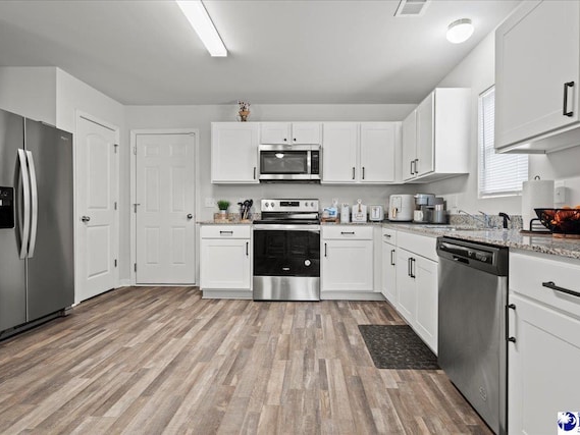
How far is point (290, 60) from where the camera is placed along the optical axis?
3.23 metres

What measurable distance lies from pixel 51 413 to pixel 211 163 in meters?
3.09

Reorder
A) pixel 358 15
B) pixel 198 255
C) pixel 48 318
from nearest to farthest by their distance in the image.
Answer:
pixel 358 15, pixel 48 318, pixel 198 255

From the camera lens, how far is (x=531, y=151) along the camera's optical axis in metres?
2.01

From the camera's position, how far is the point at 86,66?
351 centimetres

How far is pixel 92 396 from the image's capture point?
188 cm

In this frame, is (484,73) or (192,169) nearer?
(484,73)

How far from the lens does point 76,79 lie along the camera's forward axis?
12.6 feet

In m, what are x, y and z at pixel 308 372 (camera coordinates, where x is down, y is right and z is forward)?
(0.98, 0.12, 2.13)

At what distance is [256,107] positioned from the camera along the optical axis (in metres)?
4.59

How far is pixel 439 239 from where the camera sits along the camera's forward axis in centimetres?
201

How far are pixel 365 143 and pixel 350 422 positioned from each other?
3235mm

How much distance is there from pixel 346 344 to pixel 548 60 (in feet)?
7.04

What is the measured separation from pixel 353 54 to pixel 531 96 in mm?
1773

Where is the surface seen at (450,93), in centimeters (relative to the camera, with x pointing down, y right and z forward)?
(-111, 143, 296)

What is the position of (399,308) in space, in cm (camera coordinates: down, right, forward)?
(84, 102, 309)

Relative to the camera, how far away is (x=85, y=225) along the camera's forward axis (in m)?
3.95

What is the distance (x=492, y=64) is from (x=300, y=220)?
2600 mm

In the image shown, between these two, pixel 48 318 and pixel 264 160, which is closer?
pixel 48 318

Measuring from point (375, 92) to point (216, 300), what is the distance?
3133mm

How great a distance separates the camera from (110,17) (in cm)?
258

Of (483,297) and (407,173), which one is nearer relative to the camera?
(483,297)

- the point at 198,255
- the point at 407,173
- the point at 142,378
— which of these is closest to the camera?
the point at 142,378
